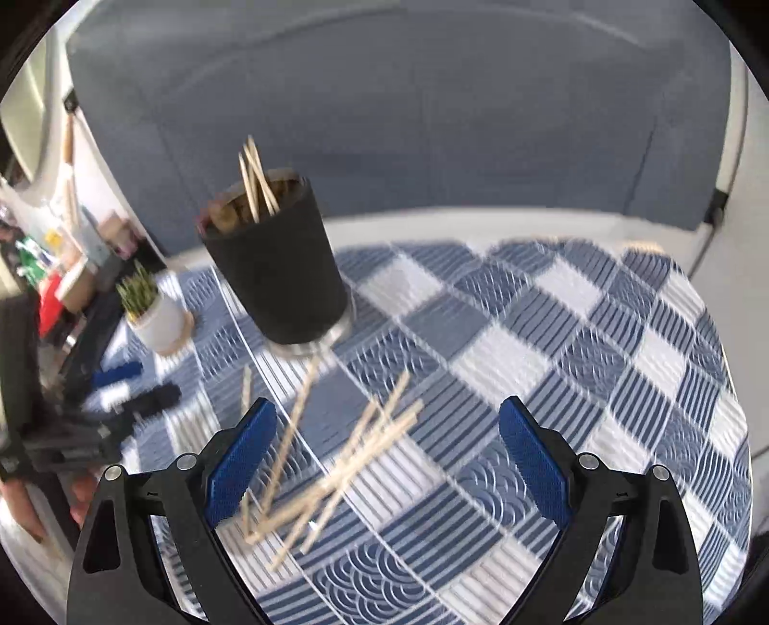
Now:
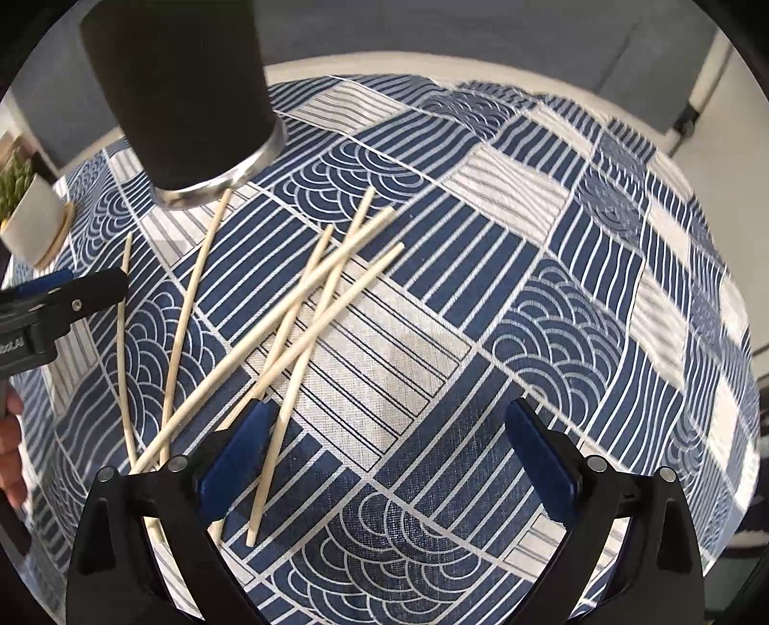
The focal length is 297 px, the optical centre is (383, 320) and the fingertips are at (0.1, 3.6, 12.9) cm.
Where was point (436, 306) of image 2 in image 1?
[431, 452]
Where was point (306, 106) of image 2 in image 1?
[370, 281]
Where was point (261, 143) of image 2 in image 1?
[339, 317]
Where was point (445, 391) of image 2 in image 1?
[423, 499]
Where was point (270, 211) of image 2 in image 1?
[342, 378]
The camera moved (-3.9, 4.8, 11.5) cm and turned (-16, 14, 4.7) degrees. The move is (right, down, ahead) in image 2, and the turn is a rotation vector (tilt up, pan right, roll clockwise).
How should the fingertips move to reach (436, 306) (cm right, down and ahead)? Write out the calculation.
In image 1: (431, 452)
Lens distortion: too large to triangulate
Depth by eye ≈ 13.7 cm
Right of the camera = (x − centre x) × depth ÷ focal length = (436 − 383) × 13.7 ÷ 297 = 2.4 cm
Down from the camera = (y − centre y) × depth ÷ focal length = (306 − 320) × 13.7 ÷ 297 = -0.6 cm
Offset = (right, down, depth) − fingertips = (2.4, -0.6, 13.7) − (0.1, 3.6, 12.9) = (2.3, -4.2, 0.8) cm
Would the fingertips close on that exact spot? no
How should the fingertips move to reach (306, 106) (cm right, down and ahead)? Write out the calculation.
In image 1: (370, 281)
Lens distortion: too large to triangulate
Depth by eye ≈ 20.1 cm
Right of the camera ≈ -6.7 cm
Down from the camera ≈ -18.5 cm
Offset = (right, down, depth) − fingertips = (-6.7, -18.5, 20.1) − (0.1, 3.6, 12.9) = (-6.8, -22.1, 7.2) cm
Would the fingertips close on that exact spot? no
